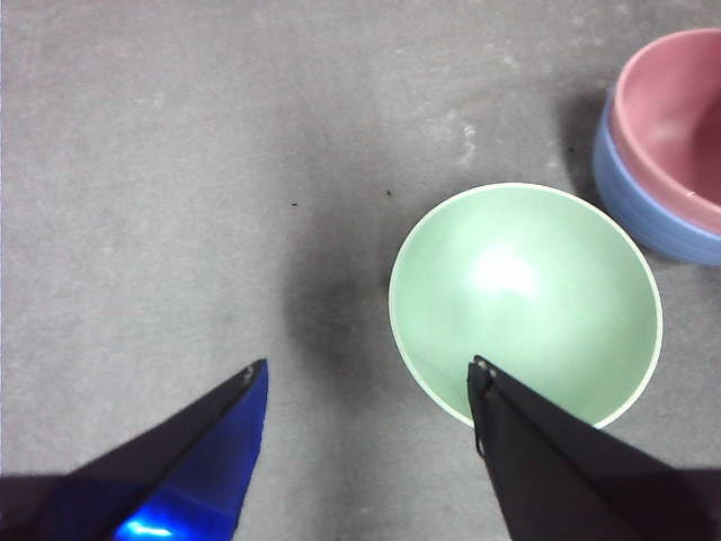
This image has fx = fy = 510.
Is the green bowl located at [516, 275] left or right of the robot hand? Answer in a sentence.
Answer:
The green bowl located at [516, 275] is positioned to the gripper's right.
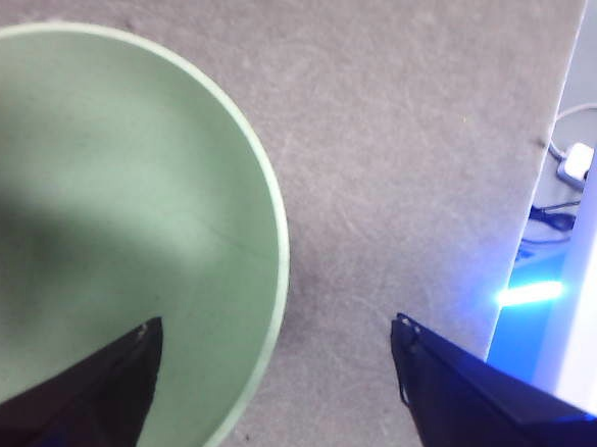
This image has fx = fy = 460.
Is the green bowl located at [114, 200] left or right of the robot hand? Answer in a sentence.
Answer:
The green bowl located at [114, 200] is positioned to the gripper's left.
